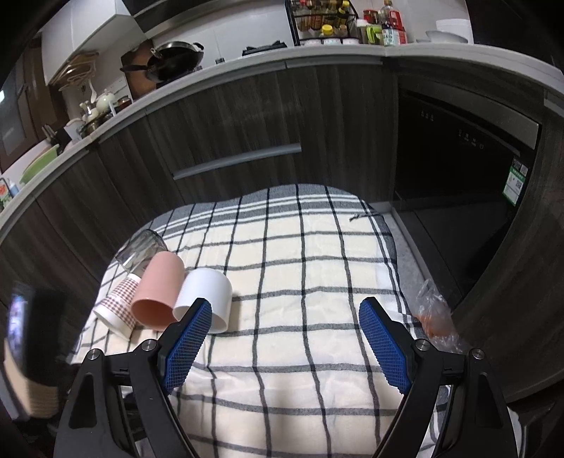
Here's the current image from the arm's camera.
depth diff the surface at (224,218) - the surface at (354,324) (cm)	20
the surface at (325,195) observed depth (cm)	42
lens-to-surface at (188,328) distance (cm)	8
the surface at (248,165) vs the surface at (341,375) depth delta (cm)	68
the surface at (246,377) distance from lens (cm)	21
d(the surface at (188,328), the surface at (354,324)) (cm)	20
